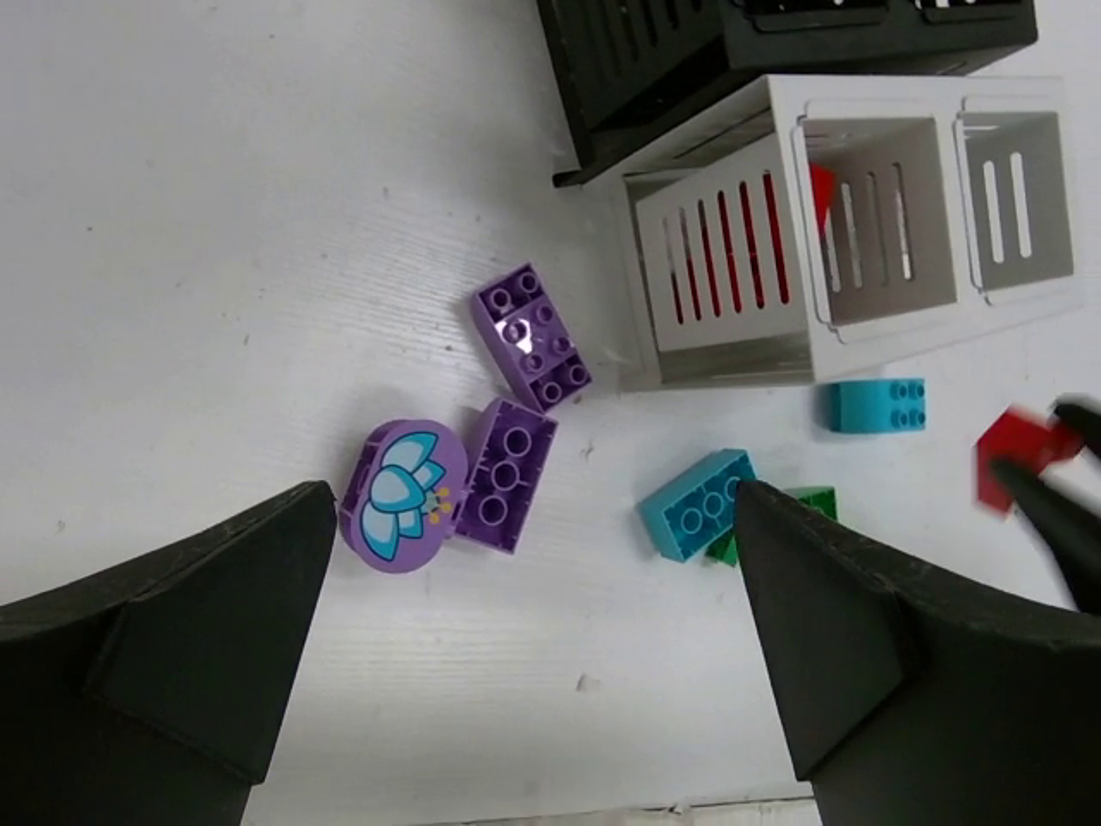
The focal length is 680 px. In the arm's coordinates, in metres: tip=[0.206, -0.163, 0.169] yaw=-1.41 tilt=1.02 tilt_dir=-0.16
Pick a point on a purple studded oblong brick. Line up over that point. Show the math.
Purple studded oblong brick: pixel (522, 327)
Where the gripper would land: (388, 477)
Offset right in the picture ≈ 0.061 m
Offset up in the picture ≈ 0.065 m
Picture right, in the arm's axes = (cos(yaw), sin(yaw)) = (cos(-1.41), sin(-1.41)) = (0.160, -0.987)
Picture up, in the arm's axes = (-sin(yaw), cos(yaw)) = (0.987, 0.160)
Move = offset right × picture right + offset up × picture up = 0.061 × (0.160, -0.987) + 0.065 × (0.987, 0.160) = (0.074, -0.050) m
Goal = tip + move = (0.206, -0.163) + (0.074, -0.050) = (0.280, -0.213) m
Length of the move = √(0.074² + (-0.050)²) = 0.089 m
Already lined up (within 0.02 m)? 0.089 ≥ 0.02, so no
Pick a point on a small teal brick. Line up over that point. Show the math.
Small teal brick: pixel (690, 511)
Where the gripper would land: (388, 477)
Offset right in the picture ≈ 0.161 m
Offset up in the picture ≈ -0.022 m
Picture right, in the arm's axes = (cos(yaw), sin(yaw)) = (cos(-1.41), sin(-1.41)) = (0.160, -0.987)
Picture up, in the arm's axes = (-sin(yaw), cos(yaw)) = (0.987, 0.160)
Move = offset right × picture right + offset up × picture up = 0.161 × (0.160, -0.987) + (-0.022) × (0.987, 0.160) = (0.004, -0.162) m
Goal = tip + move = (0.206, -0.163) + (0.004, -0.162) = (0.210, -0.325) m
Length of the move = √(0.004² + (-0.162)²) = 0.162 m
Already lined up (within 0.02 m)? 0.162 ≥ 0.02, so no
